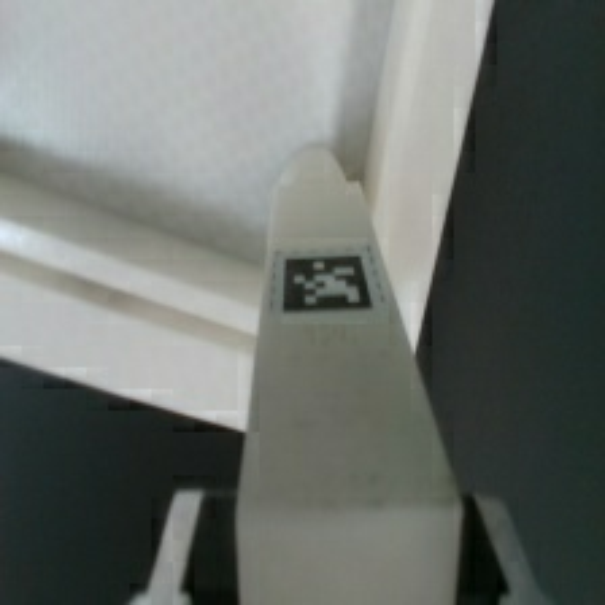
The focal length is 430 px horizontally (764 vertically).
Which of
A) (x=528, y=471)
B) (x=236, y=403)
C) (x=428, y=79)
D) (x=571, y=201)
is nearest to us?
(x=428, y=79)

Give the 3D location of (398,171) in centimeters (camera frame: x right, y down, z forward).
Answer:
(3.4, -2.6, 15.7)

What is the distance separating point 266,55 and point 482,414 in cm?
14.4

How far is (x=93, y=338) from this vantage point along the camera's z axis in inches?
6.45

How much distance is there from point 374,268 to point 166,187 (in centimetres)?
10.7

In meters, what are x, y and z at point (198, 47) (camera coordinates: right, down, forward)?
(-0.043, -0.055, 0.168)

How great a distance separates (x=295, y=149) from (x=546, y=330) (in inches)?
5.18

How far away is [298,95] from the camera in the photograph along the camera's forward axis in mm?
174

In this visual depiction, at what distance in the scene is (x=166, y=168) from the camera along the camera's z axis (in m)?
0.178

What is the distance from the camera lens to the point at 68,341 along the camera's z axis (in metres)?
0.164

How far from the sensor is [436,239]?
0.164 m

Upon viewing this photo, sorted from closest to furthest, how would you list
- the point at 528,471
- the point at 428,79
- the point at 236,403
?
1. the point at 428,79
2. the point at 236,403
3. the point at 528,471

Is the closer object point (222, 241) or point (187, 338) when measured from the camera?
point (187, 338)

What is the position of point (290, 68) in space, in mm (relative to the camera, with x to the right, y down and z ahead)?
(-7, -52, 172)

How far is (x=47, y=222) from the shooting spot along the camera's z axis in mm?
164

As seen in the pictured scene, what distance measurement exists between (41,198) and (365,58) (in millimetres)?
135

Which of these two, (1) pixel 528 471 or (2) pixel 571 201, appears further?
(1) pixel 528 471

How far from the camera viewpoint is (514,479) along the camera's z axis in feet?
0.741

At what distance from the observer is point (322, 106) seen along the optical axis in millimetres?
176

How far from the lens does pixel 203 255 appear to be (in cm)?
18.1

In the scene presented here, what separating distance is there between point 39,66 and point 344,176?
123 millimetres

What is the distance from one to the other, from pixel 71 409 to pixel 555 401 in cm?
23.7
